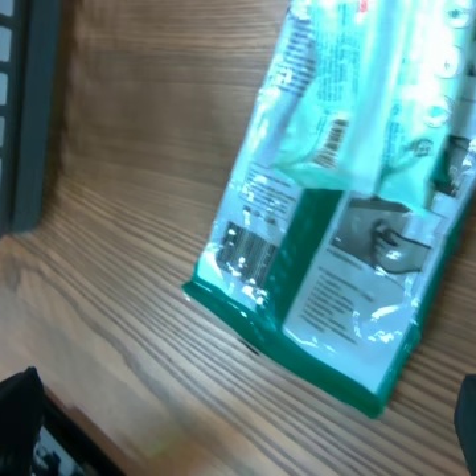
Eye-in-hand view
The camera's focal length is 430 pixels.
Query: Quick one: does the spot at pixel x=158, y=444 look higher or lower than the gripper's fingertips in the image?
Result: Lower.
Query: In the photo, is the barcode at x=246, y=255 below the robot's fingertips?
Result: No.
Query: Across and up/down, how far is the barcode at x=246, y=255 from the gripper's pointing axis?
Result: Left: 0.3 centimetres and down: 4.3 centimetres.
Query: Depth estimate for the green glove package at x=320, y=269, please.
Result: 23.0 centimetres.
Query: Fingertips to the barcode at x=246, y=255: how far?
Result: 15.8 centimetres.
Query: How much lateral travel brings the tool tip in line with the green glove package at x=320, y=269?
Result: Right: 3.7 centimetres.
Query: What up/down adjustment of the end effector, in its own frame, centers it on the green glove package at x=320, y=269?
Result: Down: 4.0 centimetres.
